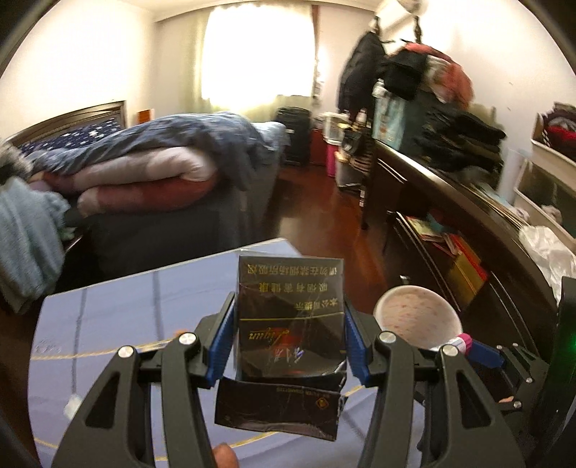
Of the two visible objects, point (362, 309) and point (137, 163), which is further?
point (362, 309)

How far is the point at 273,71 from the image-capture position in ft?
7.45

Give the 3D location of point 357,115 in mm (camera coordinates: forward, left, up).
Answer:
(1465, -525, 962)

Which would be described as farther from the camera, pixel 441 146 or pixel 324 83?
pixel 324 83

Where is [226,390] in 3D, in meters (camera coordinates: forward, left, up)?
(0.076, 0.027, -0.064)

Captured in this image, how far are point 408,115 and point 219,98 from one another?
8.678 ft

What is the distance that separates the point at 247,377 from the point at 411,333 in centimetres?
59.6

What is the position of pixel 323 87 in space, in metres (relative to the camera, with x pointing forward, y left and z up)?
(2.408, -0.444, 2.003)

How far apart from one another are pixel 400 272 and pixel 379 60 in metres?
1.43

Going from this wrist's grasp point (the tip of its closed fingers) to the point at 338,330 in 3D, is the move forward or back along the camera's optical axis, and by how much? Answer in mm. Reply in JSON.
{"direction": "back", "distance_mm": 35}

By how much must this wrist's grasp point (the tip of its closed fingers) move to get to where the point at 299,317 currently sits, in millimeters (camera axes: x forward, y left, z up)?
(-35, -5, 0)

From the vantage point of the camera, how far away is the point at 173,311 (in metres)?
0.28

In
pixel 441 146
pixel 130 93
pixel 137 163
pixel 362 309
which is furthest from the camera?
pixel 130 93

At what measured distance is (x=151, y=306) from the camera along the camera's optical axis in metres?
0.28

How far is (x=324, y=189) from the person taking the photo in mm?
2111

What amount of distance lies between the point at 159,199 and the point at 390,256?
99.9 centimetres

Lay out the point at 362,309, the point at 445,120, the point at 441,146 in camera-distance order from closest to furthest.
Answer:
the point at 445,120 < the point at 441,146 < the point at 362,309

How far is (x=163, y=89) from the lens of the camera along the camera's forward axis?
7.566ft

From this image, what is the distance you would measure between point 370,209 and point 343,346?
4.428ft

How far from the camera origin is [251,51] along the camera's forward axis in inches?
82.24

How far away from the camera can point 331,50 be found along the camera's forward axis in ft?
6.88

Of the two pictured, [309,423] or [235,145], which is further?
[235,145]

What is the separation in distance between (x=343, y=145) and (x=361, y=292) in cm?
128.0

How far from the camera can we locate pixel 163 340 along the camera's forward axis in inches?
9.43

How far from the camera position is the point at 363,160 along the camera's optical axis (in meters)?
1.65

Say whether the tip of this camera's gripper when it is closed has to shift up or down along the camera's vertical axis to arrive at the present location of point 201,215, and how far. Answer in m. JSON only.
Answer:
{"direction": "up", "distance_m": 0.095}

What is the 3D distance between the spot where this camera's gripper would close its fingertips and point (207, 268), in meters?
0.28
